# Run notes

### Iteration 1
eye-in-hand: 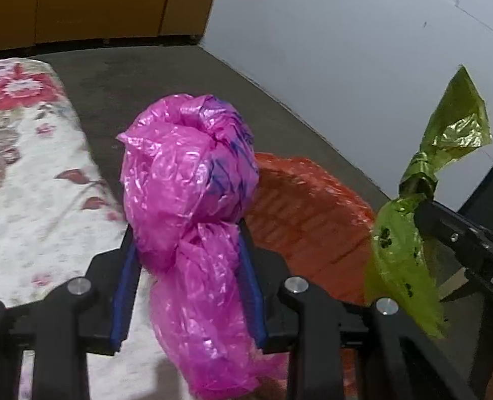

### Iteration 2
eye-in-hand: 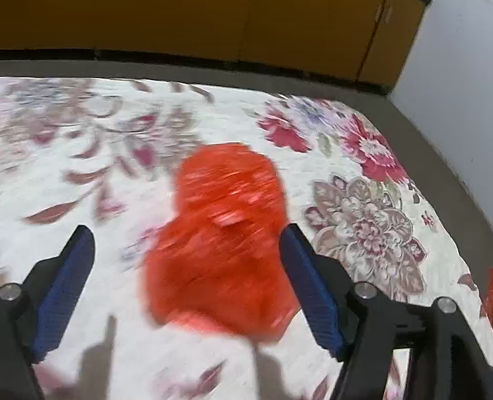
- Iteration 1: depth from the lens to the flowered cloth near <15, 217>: 8.2 inches.
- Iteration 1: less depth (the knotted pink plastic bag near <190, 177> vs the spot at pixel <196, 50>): The knotted pink plastic bag near <190, 177>.
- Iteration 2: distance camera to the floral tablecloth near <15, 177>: 7.6 inches.
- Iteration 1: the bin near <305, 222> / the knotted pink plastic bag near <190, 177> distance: 13.7 inches.
